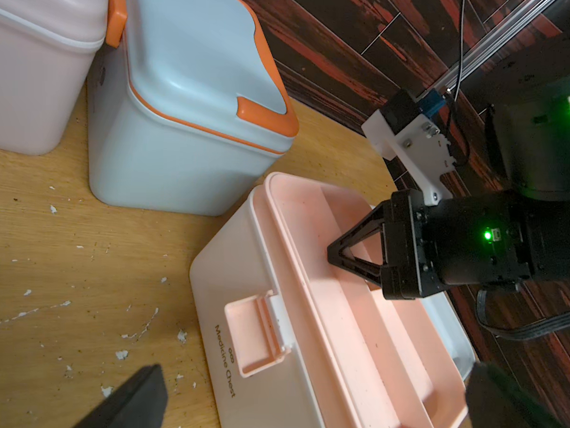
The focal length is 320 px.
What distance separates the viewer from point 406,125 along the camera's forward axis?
0.722 ft

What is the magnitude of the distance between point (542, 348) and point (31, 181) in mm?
865

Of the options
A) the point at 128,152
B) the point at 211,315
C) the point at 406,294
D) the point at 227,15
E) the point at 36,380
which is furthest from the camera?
the point at 227,15

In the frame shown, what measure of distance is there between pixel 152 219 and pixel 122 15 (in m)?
0.177

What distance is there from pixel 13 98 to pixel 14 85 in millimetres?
13

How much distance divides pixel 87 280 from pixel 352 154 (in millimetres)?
631

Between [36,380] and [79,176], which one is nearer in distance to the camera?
[36,380]

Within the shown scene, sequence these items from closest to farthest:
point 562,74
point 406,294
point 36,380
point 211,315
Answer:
point 562,74
point 406,294
point 36,380
point 211,315

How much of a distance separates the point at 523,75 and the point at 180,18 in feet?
0.855

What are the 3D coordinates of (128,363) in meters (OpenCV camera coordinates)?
(-0.123, 0.111, 0.269)

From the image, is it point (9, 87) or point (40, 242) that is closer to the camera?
point (9, 87)

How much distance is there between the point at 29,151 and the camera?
11.66 inches

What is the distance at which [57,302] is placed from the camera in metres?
0.261

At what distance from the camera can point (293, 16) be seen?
0.583m

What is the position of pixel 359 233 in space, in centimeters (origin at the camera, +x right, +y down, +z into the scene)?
(6.1, 1.4, 24.9)

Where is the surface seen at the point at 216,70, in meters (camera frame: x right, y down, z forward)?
(-0.056, -0.114, 0.269)

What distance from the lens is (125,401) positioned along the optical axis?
0.276 feet

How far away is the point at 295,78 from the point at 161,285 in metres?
0.543

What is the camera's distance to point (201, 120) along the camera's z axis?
0.848ft

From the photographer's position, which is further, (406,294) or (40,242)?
(40,242)

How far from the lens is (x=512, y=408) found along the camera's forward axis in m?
0.065

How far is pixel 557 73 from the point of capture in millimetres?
123

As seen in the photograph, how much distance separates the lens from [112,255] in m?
0.303
